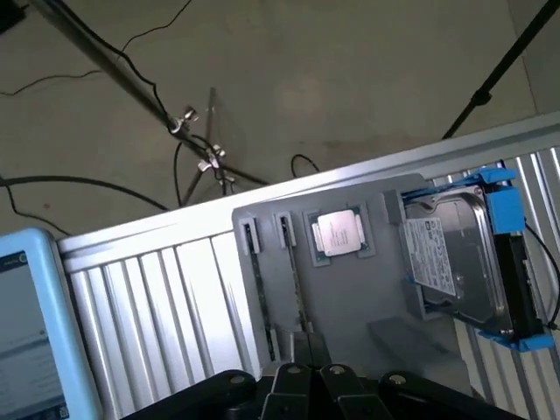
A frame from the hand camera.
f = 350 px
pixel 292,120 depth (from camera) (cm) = 123
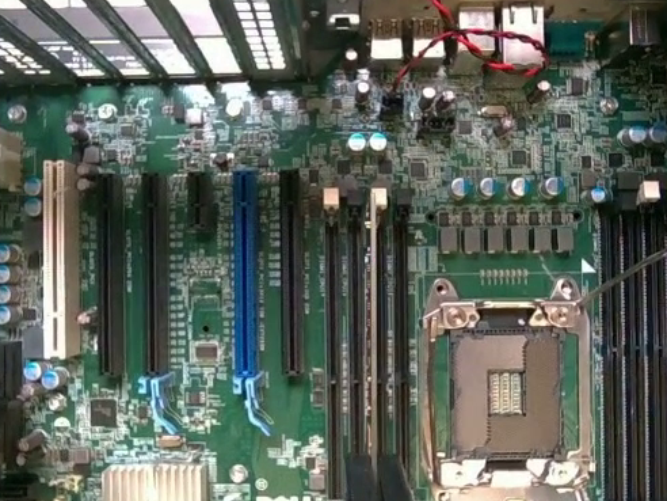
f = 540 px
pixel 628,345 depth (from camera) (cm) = 24
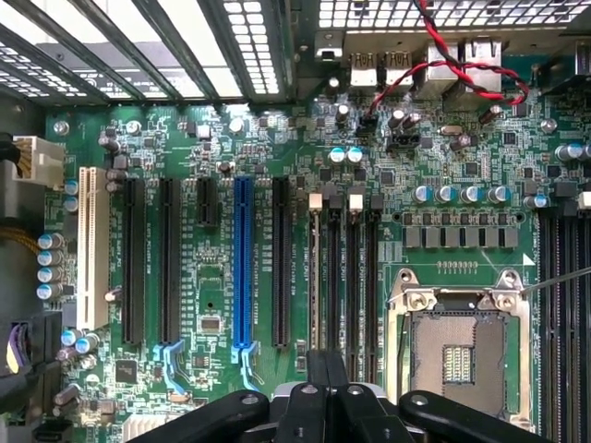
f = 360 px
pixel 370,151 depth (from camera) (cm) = 20
